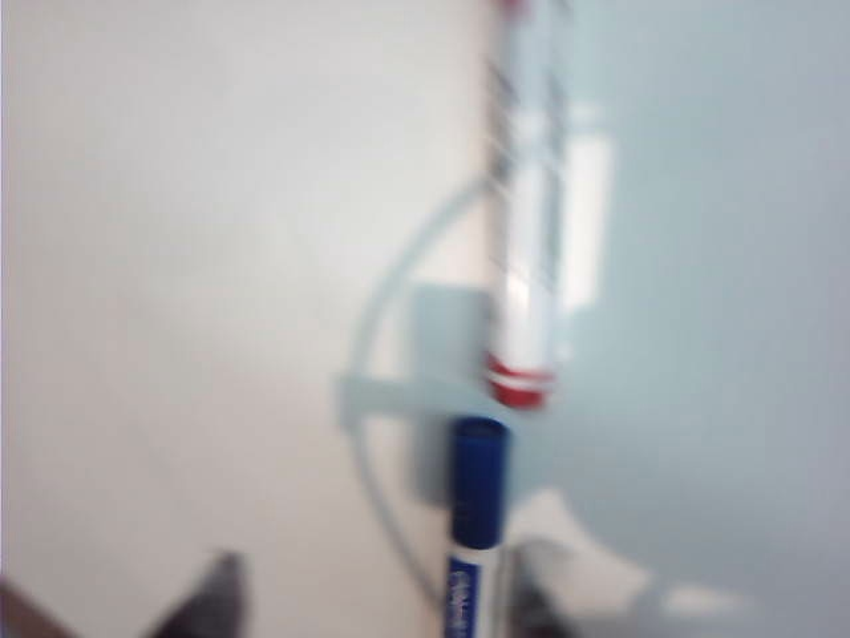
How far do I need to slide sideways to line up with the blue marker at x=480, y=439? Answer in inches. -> right 0.8 inches
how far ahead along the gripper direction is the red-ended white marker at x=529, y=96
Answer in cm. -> approximately 6.7 centimetres
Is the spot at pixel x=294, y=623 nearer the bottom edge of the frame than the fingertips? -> yes
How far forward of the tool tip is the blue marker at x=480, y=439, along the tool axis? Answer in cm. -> approximately 4.9 centimetres
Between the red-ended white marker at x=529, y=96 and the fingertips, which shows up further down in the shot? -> the fingertips
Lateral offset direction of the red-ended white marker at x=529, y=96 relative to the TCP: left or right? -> right
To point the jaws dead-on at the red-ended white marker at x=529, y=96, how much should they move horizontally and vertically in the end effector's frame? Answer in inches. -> right 1.1 inches and up 2.2 inches
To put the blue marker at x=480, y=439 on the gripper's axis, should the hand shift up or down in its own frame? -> down
